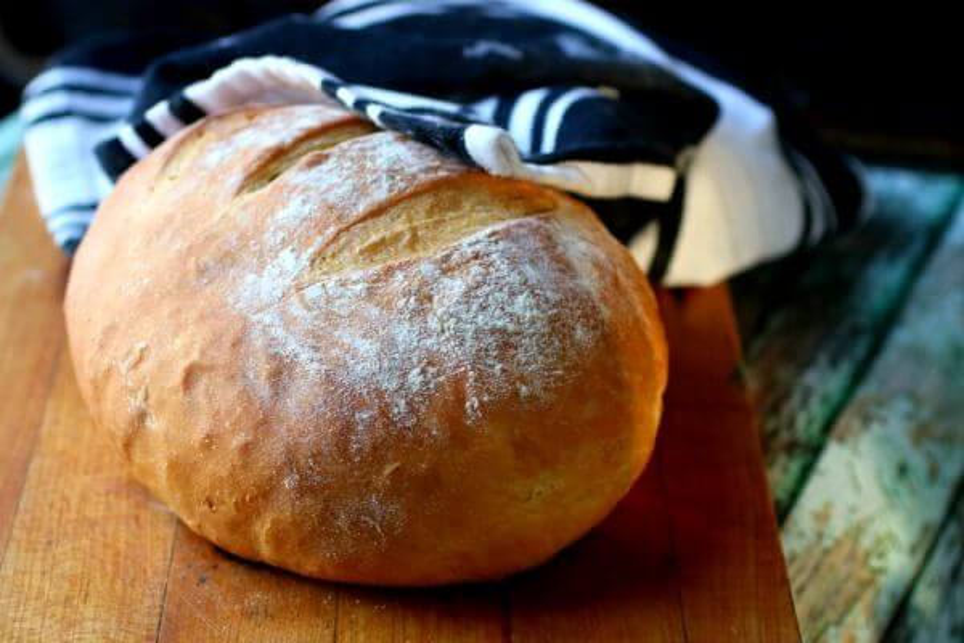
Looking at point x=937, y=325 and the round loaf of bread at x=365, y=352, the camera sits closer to the round loaf of bread at x=365, y=352.
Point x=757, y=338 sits eighty-eight centimetres from the camera.
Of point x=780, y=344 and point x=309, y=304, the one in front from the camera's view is point x=309, y=304.
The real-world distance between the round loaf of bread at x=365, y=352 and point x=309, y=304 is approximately three centimetres.
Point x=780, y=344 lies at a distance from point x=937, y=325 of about nine centimetres.
